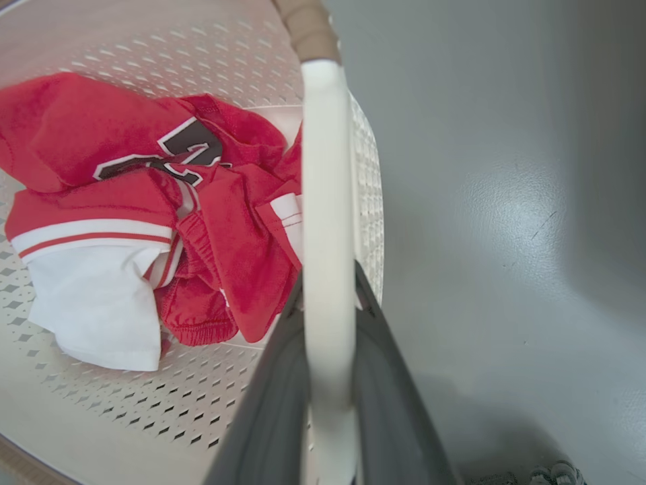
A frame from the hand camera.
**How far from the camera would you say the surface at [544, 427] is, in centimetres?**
31.8 centimetres

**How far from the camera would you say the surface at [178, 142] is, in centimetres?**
19.6 centimetres

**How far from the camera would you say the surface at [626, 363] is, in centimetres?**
29.2 centimetres

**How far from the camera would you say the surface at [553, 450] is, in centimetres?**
31.5 centimetres

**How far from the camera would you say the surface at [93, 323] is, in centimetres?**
19.6 centimetres

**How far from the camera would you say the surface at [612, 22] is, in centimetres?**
27.2 centimetres

